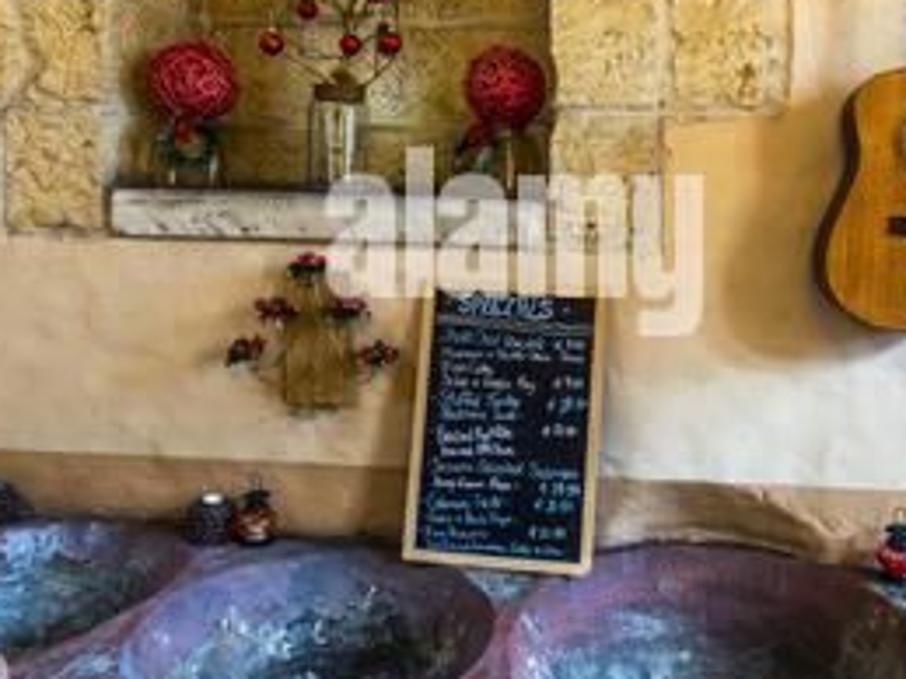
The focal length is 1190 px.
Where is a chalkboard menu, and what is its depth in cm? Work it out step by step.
Position in the image: (505, 432)
Opposite edges: (498, 568), (515, 299)
Size in pixels = √((515 - 498)² + (568 - 299)²) = 270 px
Physical size ≈ 52.6 cm
Distance from the camera = focal length × physical size / size in pixels = 1190 × 52.6 / 270 = 231.8 cm
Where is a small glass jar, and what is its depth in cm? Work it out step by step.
Position in the image: (337, 131)
Opposite edges: (327, 187), (344, 78)
Size in pixels = √((344 - 327)² + (187 - 78)²) = 110 px
Physical size ≈ 23.8 cm
Distance from the camera = focal length × physical size / size in pixels = 1190 × 23.8 / 110 = 257.5 cm
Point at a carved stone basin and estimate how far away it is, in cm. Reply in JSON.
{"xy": [732, 666], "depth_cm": 229.1}
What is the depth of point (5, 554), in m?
2.423
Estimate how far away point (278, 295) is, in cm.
240.3
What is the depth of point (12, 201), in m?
2.454
